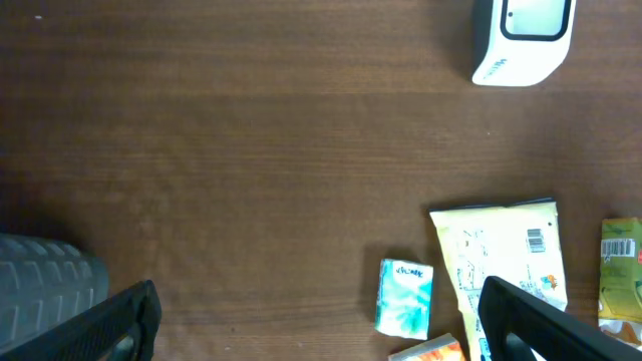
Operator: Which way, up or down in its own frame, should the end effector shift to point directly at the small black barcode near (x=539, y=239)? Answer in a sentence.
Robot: In gripper coordinates, the vertical direction toward the small black barcode near (x=539, y=239) is down.
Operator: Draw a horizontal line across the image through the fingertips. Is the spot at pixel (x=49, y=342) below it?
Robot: Yes.
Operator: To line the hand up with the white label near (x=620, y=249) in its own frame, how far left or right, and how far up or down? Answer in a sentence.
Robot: Aligning the claw with the white label near (x=620, y=249) in the tool frame takes 32.4 cm to the right and 14.8 cm down.
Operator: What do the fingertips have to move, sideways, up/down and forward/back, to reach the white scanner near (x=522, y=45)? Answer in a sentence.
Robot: It needs 21.9 cm to the right, 5.0 cm up and 31.3 cm forward.
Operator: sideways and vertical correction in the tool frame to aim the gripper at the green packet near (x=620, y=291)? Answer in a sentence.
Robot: The alignment correction needed for the green packet near (x=620, y=291) in the gripper's frame is 31.6 cm to the right and 18.3 cm down.
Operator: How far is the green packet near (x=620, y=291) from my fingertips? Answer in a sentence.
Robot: The gap is 41.0 cm.
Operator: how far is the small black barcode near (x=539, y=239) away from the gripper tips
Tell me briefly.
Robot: Roughly 34.5 cm.
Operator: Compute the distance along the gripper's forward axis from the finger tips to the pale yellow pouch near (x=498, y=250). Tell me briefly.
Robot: Roughly 20.8 cm ahead of the tips.
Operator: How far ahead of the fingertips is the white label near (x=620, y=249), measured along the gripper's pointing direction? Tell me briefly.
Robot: 21.2 cm in the pointing direction.
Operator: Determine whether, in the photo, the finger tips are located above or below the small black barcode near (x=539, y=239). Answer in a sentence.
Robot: The finger tips appear below the small black barcode near (x=539, y=239) in the photo.
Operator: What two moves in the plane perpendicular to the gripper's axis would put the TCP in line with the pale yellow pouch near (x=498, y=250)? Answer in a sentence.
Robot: To center the pale yellow pouch near (x=498, y=250) on the tool axis, the gripper moves 18.8 cm to the right and 14.6 cm down.
